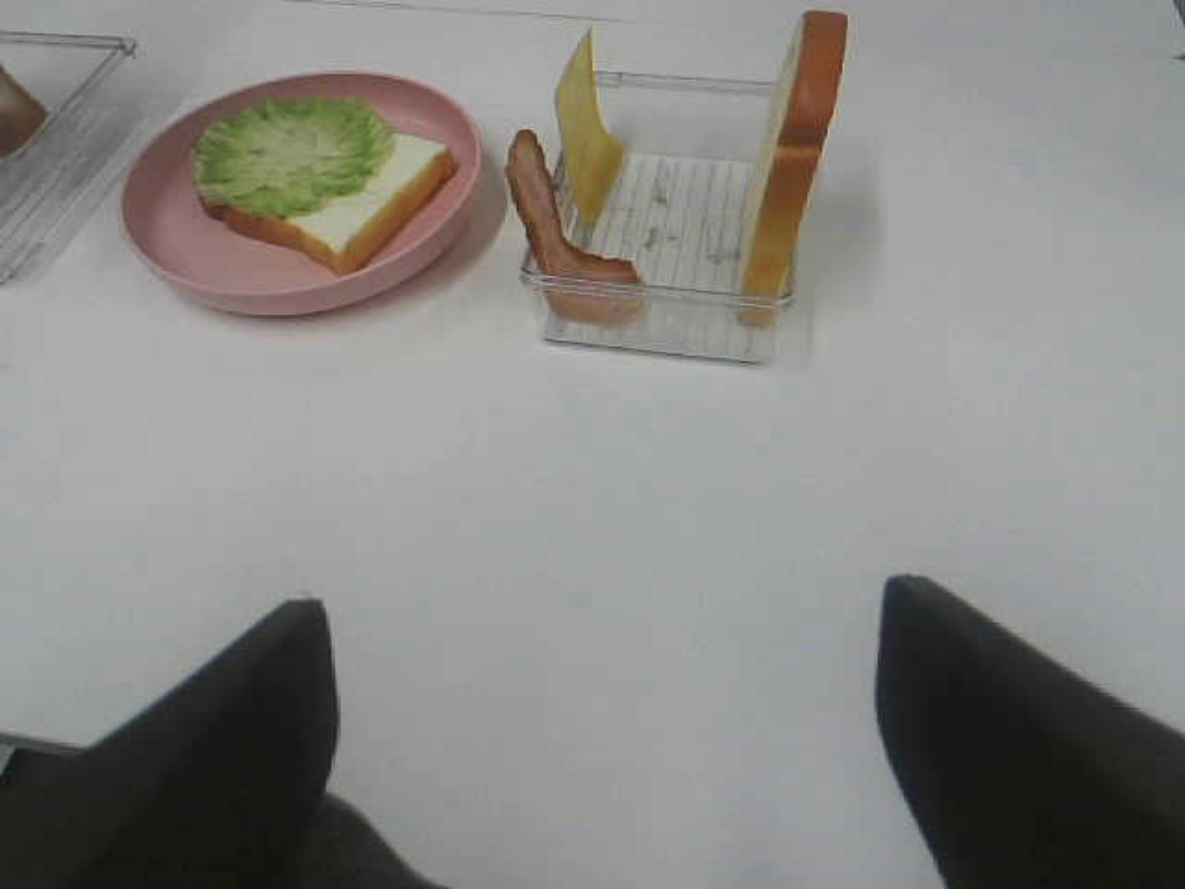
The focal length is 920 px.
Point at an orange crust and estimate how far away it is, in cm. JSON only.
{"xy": [273, 230], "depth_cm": 52.2}
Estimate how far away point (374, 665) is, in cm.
37.1
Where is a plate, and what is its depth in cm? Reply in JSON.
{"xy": [224, 269], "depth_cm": 51.8}
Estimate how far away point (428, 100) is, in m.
0.58
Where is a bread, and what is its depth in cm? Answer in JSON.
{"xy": [804, 97], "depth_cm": 40.2}
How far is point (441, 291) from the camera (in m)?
0.51
